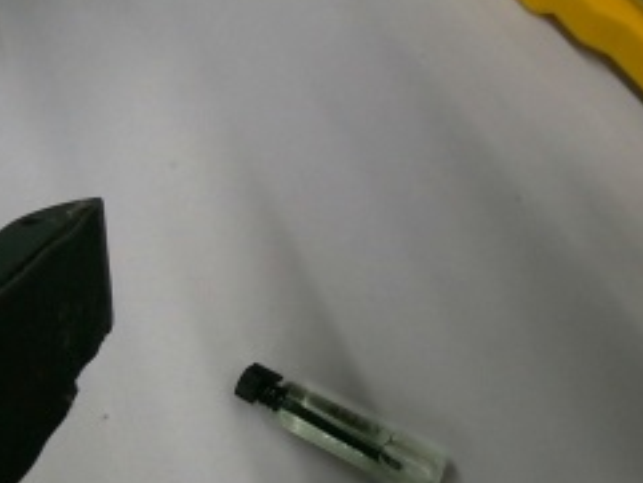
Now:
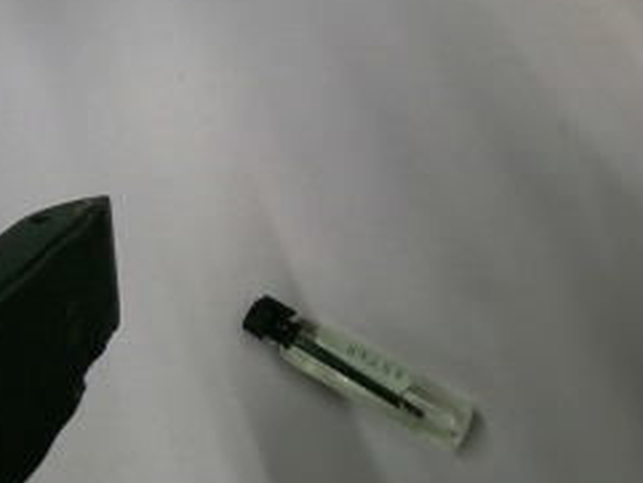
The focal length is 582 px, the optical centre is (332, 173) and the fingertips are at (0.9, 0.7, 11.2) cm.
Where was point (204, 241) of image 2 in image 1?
[197, 314]
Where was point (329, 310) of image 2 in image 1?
[314, 373]
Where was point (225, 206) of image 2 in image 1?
[216, 281]
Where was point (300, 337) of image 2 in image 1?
[287, 400]
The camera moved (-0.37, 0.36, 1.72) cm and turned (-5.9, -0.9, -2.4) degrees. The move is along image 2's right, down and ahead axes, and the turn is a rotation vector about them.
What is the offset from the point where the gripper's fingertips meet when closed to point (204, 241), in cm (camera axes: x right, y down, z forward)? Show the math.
Same point in image 1: (197, 314)
Lens distortion: small
With the camera's turn undone = (197, 314) rotated by (5.9, 0.9, 2.4) degrees = (205, 246)
Shift in y = 246 − 241 = 5 px, too small to triangulate
Depth ≈ 14.4 cm
Right of the camera = (x − centre x) × depth ÷ focal length = (204 − 332) × 14.4 ÷ 582 = -3.2 cm
Down from the camera = (y − centre y) × depth ÷ focal length = (241 − 173) × 14.4 ÷ 582 = 1.7 cm
Offset = (right, down, depth) − fingertips = (-3.2, 1.7, 14.4) − (0.9, 0.7, 11.2) = (-4.1, 1.0, 3.2) cm
If I closed now, would that point be between the fingertips? no
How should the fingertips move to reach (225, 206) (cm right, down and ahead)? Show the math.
Same point in image 1: (216, 281)
Lens distortion: small
With the camera's turn undone = (216, 281) rotated by (5.9, 0.9, 2.4) degrees = (224, 215)
Shift in y = 215 − 206 = 9 px, too small to triangulate
Depth ≈ 14.7 cm
Right of the camera = (x − centre x) × depth ÷ focal length = (225 − 332) × 14.7 ÷ 582 = -2.7 cm
Down from the camera = (y − centre y) × depth ÷ focal length = (206 − 173) × 14.7 ÷ 582 = 0.8 cm
Offset = (right, down, depth) − fingertips = (-2.7, 0.8, 14.7) − (0.9, 0.7, 11.2) = (-3.6, 0.1, 3.5) cm
If I closed now, would that point be between the fingertips? no
